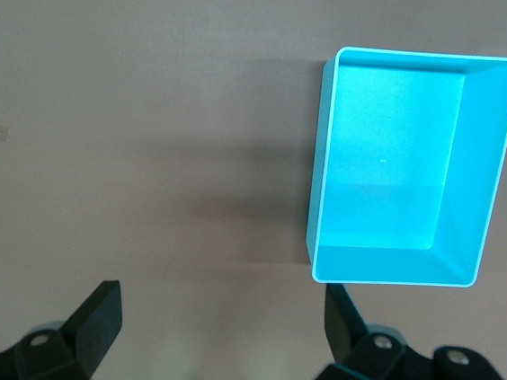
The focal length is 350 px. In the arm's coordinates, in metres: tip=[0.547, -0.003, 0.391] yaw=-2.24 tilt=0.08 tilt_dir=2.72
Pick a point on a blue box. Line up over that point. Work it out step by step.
Blue box: pixel (490, 174)
Spot straight below the gripper: (235, 156)
Error right in the picture ≈ 0.331 m
Error up in the picture ≈ -0.010 m
Picture right, in the arm's axes = (cos(yaw), sin(yaw)) = (cos(-2.24), sin(-2.24)) = (-0.620, -0.784)
Picture up, in the arm's axes = (-sin(yaw), cos(yaw)) = (0.784, -0.620)
Move = error right · picture right + error up · picture up = 0.331 · (-0.620, -0.784) + (-0.010) · (0.784, -0.620) = (-0.213, -0.253) m
Goal = tip + move = (0.547, -0.003) + (-0.213, -0.253) = (0.334, -0.256) m
Length of the move = √((-0.213)² + (-0.253)²) = 0.331 m
Lined up before moving (within 0.02 m)? 0.331 ≥ 0.02, so no
